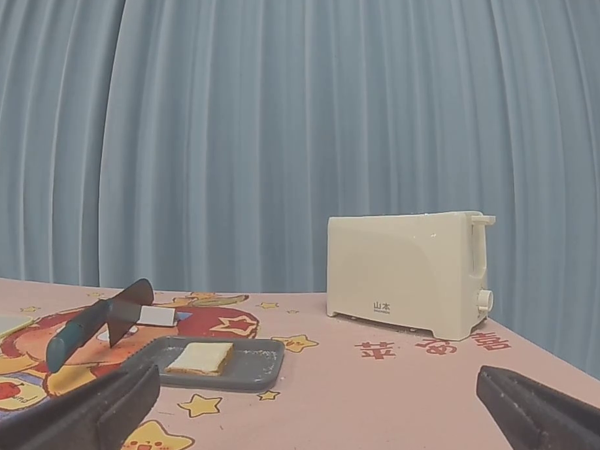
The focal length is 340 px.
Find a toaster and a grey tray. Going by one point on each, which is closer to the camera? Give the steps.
Toaster: at (414, 271), depth ≈ 42.9 cm
Grey tray: at (253, 365), depth ≈ 33.3 cm
Depths: 33.3 < 42.9
Closer to the camera: grey tray
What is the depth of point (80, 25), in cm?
125.4
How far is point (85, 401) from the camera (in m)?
0.066
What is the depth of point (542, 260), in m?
1.215
